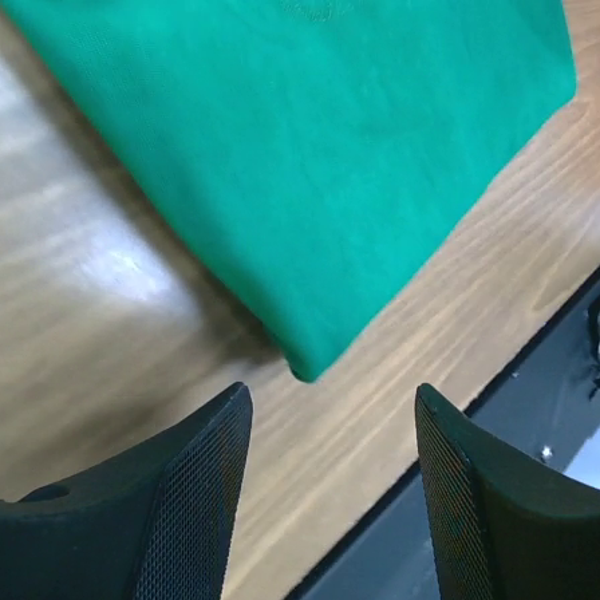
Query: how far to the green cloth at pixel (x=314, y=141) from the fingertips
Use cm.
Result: It measures 7.6 centimetres.
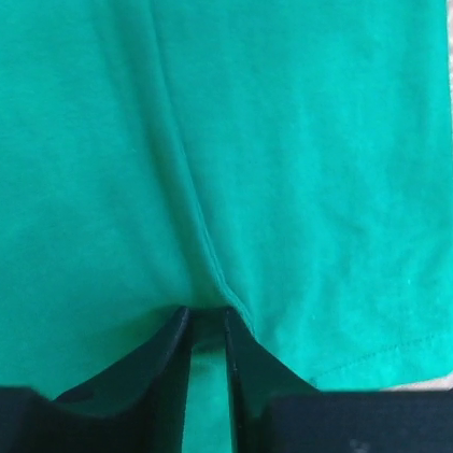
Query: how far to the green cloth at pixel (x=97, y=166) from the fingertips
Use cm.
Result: It measures 6.2 centimetres.
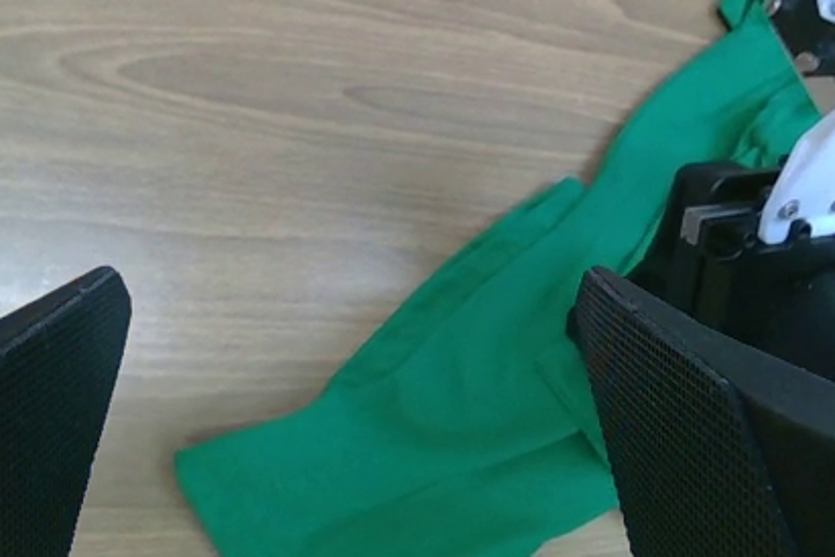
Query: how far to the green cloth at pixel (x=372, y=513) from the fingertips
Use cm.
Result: It measures 18.8 centimetres.
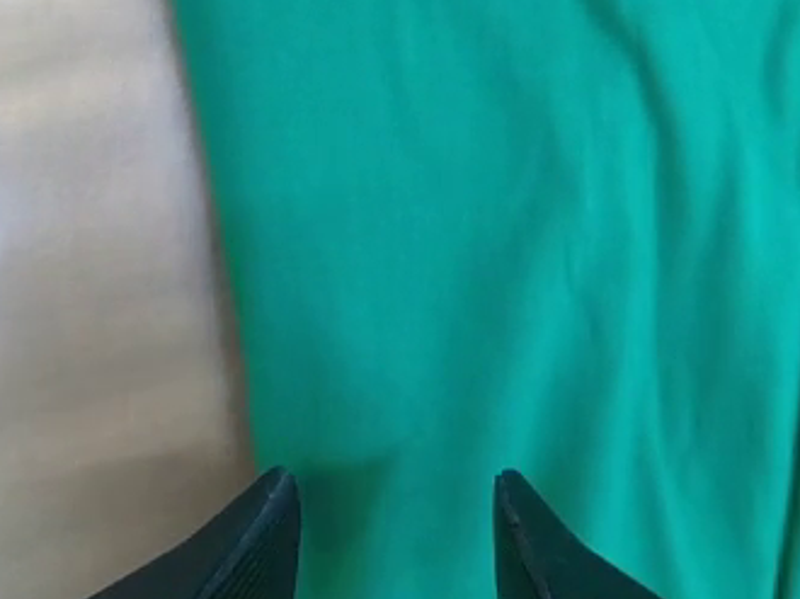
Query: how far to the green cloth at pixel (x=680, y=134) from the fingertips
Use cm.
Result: It measures 8.9 centimetres.
